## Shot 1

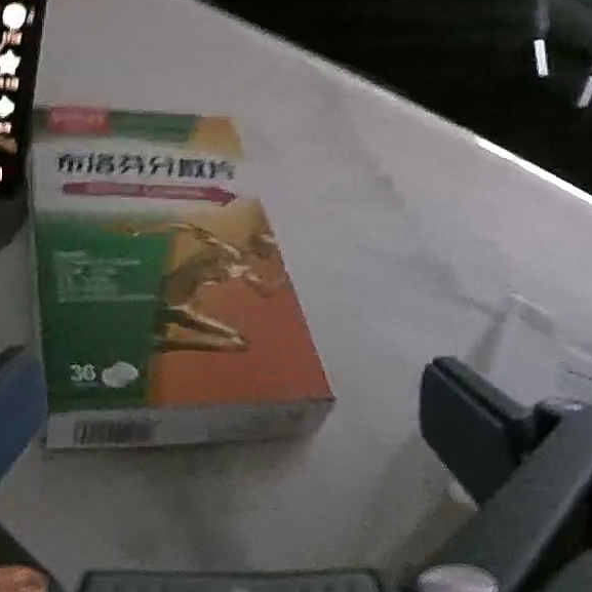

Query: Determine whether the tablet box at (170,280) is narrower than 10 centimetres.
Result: yes
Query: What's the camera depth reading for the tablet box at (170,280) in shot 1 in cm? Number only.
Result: 24.2
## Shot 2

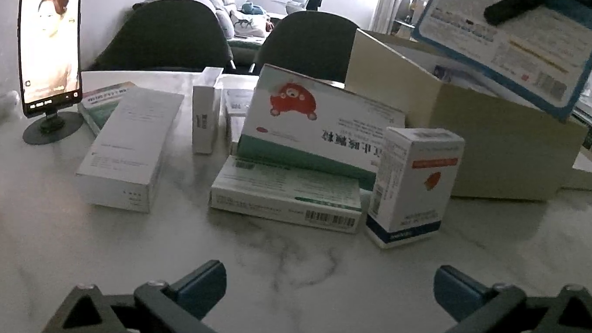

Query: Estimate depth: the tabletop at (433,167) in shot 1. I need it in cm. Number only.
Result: 37.4
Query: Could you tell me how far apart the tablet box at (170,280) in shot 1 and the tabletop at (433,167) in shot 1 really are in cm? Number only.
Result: 18.3
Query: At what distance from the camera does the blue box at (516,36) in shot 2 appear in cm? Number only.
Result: 22.5
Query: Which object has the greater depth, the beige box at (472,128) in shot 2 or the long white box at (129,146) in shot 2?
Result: beige box
